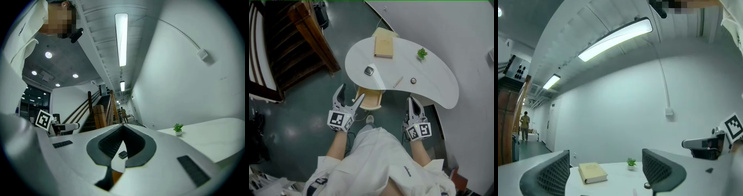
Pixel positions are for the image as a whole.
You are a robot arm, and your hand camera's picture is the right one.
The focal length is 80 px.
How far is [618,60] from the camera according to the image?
1.711 metres

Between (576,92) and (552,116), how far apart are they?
1.722m

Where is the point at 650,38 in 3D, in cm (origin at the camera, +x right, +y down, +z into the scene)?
(57.0, -107.3, 133.8)

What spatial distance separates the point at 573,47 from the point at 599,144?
1.977 m

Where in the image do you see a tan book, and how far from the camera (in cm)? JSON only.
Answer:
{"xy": [593, 172], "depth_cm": 40.7}

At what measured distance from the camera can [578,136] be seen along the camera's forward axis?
1.528 metres

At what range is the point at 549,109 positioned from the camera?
2.970 metres

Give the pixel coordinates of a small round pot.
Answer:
[646,185]

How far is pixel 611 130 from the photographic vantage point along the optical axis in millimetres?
1234

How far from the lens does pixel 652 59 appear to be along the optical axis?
134.1 centimetres

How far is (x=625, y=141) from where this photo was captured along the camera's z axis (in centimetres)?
107.6

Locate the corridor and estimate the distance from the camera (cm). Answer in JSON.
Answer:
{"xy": [536, 147], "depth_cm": 184.9}

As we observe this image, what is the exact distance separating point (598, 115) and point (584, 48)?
55.45 inches

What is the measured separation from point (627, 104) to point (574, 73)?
1.954 metres

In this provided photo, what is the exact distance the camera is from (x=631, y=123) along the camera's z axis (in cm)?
113.5

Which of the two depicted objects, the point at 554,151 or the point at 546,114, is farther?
the point at 546,114

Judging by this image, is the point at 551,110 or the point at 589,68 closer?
the point at 589,68

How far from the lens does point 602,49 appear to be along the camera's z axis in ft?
3.868

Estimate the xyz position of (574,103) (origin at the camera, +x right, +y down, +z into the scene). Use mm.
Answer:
(-1206, 138, 1959)

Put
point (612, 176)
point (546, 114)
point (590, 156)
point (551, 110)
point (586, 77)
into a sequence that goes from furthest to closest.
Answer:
1. point (546, 114)
2. point (551, 110)
3. point (586, 77)
4. point (590, 156)
5. point (612, 176)
